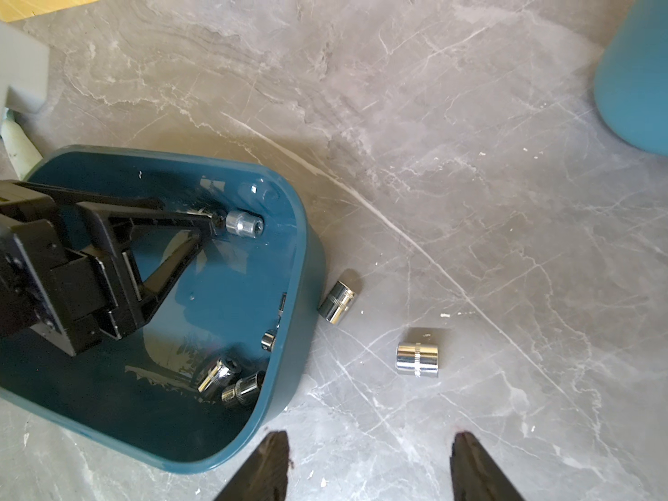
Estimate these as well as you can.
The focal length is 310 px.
(1) So how far away from us is the shiny metal socket at (416, 356) in this picture in cm?
Solution: 19
(2) how far do the fingers have to go forward to get to the silver socket at (244, 224)
Measure in cm.
Solution: 17
(3) how far forward along the gripper's axis is the dark teal storage box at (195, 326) relative to the finger tips
Measure in cm.
Solution: 14
